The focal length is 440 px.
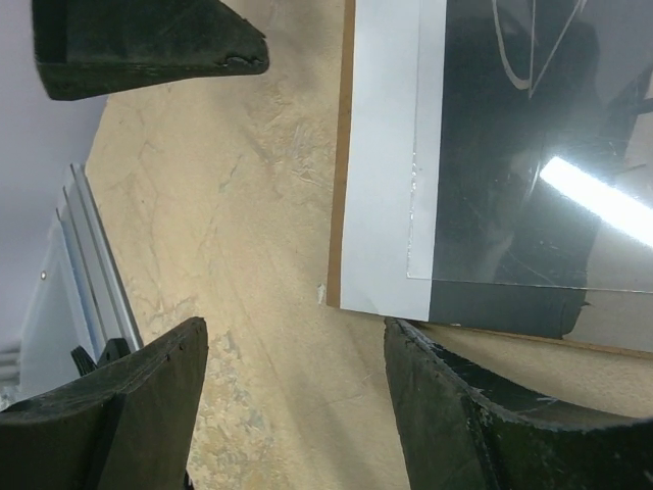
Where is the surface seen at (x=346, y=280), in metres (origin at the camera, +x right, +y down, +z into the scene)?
(0.007, 0.013, 0.168)

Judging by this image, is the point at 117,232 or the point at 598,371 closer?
the point at 598,371

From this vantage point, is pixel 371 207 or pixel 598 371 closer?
pixel 598 371

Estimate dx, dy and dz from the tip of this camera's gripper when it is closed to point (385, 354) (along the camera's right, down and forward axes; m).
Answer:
(0.030, 0.008, 0.001)

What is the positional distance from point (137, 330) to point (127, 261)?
0.173 feet

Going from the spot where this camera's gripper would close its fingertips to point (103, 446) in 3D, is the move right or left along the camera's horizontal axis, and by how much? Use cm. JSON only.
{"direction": "left", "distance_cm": 2.5}

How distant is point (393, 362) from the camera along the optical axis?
0.444 ft

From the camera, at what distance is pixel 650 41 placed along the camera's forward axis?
0.351 feet

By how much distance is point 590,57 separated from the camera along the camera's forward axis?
115mm

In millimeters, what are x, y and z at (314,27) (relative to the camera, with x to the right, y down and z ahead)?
(-5, -94, 192)

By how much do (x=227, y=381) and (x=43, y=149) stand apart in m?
0.307

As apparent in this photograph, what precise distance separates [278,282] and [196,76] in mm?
92

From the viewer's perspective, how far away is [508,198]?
0.416 feet

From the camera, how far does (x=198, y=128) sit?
25.7 centimetres

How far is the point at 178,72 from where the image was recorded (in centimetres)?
15.2

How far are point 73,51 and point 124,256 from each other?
208mm

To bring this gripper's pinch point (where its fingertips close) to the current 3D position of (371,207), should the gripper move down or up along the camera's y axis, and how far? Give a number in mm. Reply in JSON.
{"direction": "up", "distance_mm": 41}

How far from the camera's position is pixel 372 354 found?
160mm

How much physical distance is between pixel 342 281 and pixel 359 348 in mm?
26

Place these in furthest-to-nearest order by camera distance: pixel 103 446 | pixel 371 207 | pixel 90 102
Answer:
1. pixel 90 102
2. pixel 371 207
3. pixel 103 446

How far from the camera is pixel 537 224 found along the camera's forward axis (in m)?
0.121

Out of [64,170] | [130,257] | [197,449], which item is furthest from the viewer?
[64,170]

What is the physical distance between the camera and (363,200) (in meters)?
0.163

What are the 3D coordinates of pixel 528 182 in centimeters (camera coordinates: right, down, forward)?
(5.4, -1.7, 12.4)

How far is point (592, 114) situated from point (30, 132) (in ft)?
1.373

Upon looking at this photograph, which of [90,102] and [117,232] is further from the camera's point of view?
[90,102]

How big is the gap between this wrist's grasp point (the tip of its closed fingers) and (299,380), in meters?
0.048
